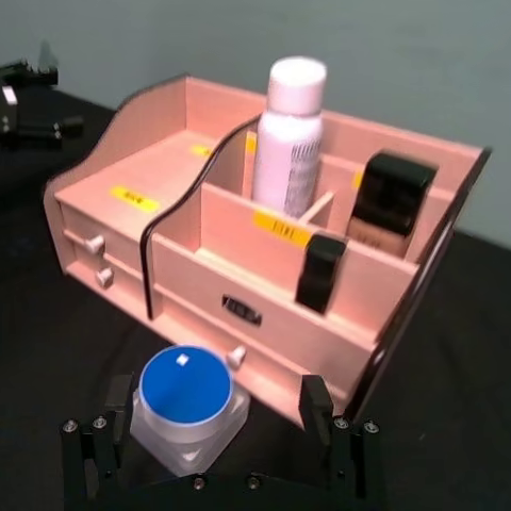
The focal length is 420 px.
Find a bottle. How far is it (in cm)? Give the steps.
Location: (291, 122)
Endpoints: (278, 211), (299, 57)
Apparent span = sqrt((299 - 278)^2 + (211 - 57)^2) = 155 px
Actual span: about 10.0 cm
Depth = focal length * actual span / apparent span = 420 * 10.0 / 155 = 27.1 cm
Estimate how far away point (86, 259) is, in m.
0.380
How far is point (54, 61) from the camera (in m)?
0.774
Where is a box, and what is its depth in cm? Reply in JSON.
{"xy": [155, 224], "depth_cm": 29.2}
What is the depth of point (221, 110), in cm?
40.6
